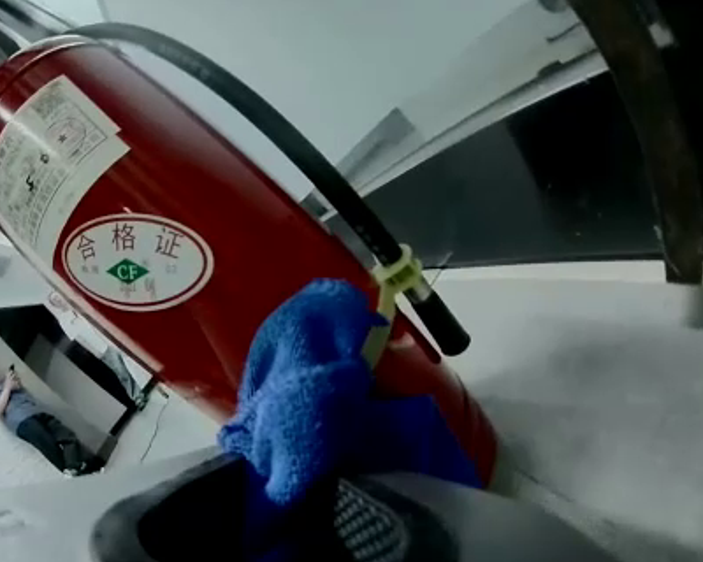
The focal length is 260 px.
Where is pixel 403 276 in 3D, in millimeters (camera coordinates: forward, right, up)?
(141, 27, 2)

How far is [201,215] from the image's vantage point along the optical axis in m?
0.086

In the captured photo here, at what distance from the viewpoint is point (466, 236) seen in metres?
0.345

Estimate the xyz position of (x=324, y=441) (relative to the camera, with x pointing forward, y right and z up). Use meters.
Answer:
(0.076, -0.007, -0.051)

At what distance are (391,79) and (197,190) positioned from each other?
26.2 cm

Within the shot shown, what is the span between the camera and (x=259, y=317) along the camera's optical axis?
0.307 ft

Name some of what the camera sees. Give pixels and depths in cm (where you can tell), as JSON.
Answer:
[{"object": "black hose", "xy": [292, 136]}, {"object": "red cylindrical metal fire extinguisher", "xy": [155, 246], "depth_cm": 8.0}, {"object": "fluffy blue microfibre cloth", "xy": [313, 397], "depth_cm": 7.9}]

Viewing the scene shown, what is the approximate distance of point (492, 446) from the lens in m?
0.167

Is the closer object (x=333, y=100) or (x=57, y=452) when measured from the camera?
(x=333, y=100)

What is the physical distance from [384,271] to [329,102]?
0.956 feet

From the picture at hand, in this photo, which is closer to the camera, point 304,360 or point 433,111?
point 304,360

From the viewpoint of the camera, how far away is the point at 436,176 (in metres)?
0.299

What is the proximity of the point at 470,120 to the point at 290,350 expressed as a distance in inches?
10.59

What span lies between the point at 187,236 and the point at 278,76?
36.0 cm

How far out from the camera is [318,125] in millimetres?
368

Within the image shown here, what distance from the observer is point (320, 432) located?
0.251 ft

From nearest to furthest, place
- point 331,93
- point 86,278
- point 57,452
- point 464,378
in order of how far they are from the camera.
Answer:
point 86,278 → point 464,378 → point 331,93 → point 57,452

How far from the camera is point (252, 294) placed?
0.093 m
